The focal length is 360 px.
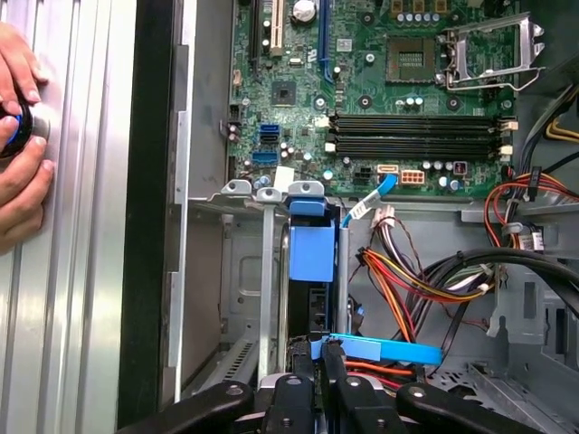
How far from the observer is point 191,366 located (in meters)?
0.243

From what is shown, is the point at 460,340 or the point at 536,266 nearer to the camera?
the point at 536,266

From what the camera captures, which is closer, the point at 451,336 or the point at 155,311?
the point at 155,311

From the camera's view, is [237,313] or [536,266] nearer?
[536,266]

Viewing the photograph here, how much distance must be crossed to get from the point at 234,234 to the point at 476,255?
20.7cm

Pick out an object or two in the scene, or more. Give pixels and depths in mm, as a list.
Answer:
- disk (313, 254): 178 mm

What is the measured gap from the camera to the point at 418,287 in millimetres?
251

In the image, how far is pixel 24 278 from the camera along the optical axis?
1.179 ft

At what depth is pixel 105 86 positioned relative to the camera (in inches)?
14.14

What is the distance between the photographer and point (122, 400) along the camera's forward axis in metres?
0.166

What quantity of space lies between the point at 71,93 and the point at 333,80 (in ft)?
0.873

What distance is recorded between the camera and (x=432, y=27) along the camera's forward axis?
12.41 inches

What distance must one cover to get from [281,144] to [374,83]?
10.0cm

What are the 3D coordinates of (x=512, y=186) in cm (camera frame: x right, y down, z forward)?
(18.9, -2.9, 30.0)

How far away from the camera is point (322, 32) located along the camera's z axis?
0.314 meters

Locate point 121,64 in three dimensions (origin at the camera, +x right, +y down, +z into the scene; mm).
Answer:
(-170, -159, 358)

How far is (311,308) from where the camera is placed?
0.181 m

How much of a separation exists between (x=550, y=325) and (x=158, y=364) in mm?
316
